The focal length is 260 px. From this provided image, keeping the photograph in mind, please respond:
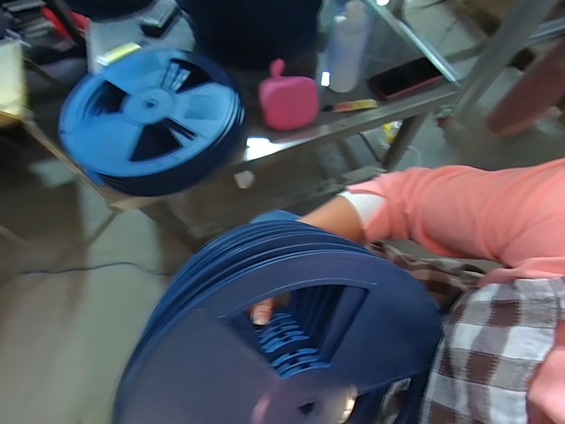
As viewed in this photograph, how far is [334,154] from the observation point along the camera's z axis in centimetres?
111.3

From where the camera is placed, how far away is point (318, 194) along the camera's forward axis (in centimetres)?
89.1

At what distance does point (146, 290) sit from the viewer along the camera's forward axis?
0.94 m

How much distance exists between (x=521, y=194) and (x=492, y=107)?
125.9 cm

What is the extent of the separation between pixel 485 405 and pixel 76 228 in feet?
4.05

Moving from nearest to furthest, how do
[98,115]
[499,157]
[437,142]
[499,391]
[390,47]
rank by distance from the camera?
[499,391] < [98,115] < [390,47] < [437,142] < [499,157]

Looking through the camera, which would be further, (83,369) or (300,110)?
(83,369)

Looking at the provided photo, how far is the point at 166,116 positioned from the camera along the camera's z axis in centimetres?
50.1

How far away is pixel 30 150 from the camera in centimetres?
115.5

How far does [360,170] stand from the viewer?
0.92 metres

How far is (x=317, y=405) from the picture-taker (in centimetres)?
26.4

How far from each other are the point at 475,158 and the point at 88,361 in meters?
1.86

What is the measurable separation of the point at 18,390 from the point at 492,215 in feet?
3.87

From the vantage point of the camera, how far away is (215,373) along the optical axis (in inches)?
9.96

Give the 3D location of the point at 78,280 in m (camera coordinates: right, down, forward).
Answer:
(-0.703, 0.235, 0.912)

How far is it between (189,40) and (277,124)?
0.40 m

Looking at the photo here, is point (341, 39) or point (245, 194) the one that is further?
point (245, 194)

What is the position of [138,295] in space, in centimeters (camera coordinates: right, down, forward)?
(-51.1, 29.6, 93.9)

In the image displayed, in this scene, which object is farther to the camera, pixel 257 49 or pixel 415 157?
pixel 415 157

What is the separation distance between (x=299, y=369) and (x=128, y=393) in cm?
14.7

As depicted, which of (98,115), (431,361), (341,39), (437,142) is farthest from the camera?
(437,142)

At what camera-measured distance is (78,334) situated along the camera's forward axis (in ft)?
2.81

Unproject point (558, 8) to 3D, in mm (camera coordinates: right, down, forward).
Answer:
(895, -661, 858)
